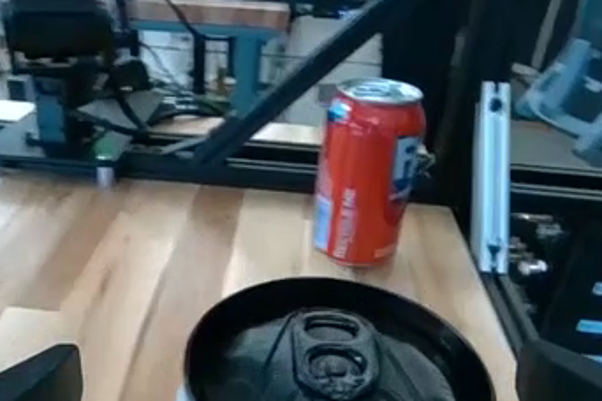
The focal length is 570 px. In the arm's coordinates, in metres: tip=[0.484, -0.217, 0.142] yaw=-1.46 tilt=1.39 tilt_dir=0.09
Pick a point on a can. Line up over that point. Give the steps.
Can: at (335, 398)
Where the gripper would land: (299, 372)
Offset right in the image ≈ 0.005 m
Offset up in the image ≈ -0.011 m
Image right, in the arm's axes = (cos(yaw), sin(yaw)) = (cos(-1.46), sin(-1.46)) = (0.111, -0.994)
Image up, in the arm's axes = (-sin(yaw), cos(yaw)) = (0.994, 0.111)
Move = offset right × image right + offset up × image up = 0.005 × (0.111, -0.994) + (-0.011) × (0.994, 0.111) = (-0.010, -0.006) m
Goal = tip + move = (0.484, -0.217) + (-0.010, -0.006) = (0.474, -0.223) m
Length of the move = √((-0.010)² + (-0.006)²) = 0.012 m
Lined up before moving (within 0.02 m)? 0.012 < 0.02, so yes
